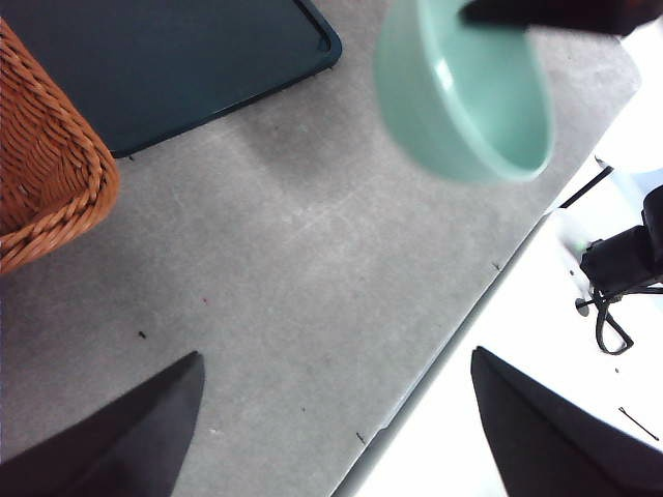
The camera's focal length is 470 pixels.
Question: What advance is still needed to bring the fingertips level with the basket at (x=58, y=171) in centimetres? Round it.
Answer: 15

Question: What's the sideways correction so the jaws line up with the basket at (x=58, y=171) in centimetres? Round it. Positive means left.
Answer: 15

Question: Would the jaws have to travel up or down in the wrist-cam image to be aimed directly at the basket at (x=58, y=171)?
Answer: up

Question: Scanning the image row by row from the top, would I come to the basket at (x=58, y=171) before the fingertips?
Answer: yes

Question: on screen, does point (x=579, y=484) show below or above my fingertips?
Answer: below

